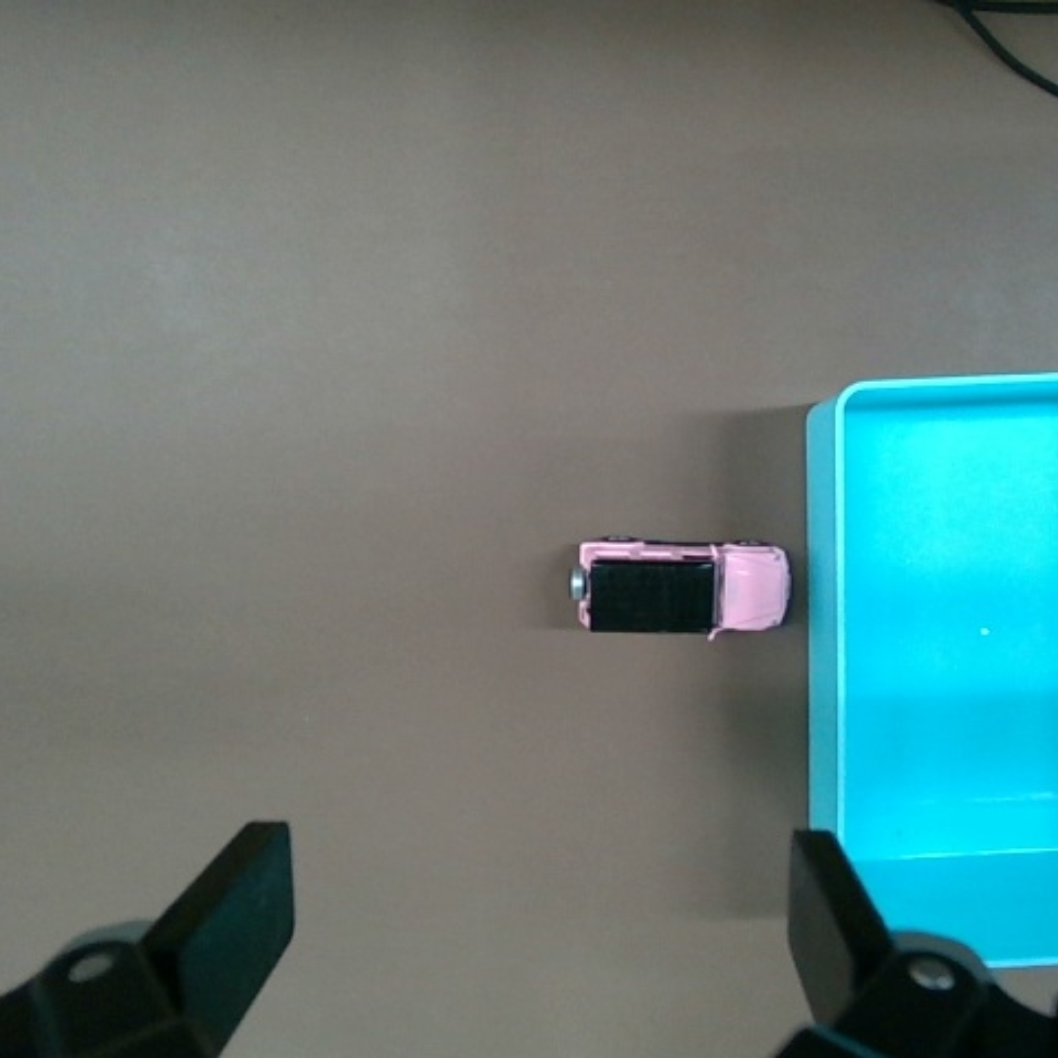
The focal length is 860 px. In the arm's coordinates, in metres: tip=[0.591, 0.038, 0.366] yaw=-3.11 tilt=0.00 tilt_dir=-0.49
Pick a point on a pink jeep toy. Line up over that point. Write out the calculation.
Pink jeep toy: pixel (631, 585)
Going straight down, the gripper lands at: (582, 571)
Gap right in the picture: about 0.028 m
Gap up in the picture: about -0.008 m
Picture right, in the arm's axes = (cos(yaw), sin(yaw)) = (cos(-3.11), sin(-3.11)) = (-1.000, -0.032)
Picture up, in the arm's axes = (-sin(yaw), cos(yaw)) = (0.032, -1.000)
Move = gap right * picture right + gap up * picture up = 0.028 * (-1.000, -0.032) + (-0.008) * (0.032, -1.000) = (-0.028, 0.007) m
Target = tip + move = (0.591, 0.038) + (-0.028, 0.007) = (0.563, 0.045) m
Length of the move = sqrt((-0.028)^2 + 0.007^2) = 0.029 m
Lined up already (within 0.02 m)? 0.029 >= 0.02, so no
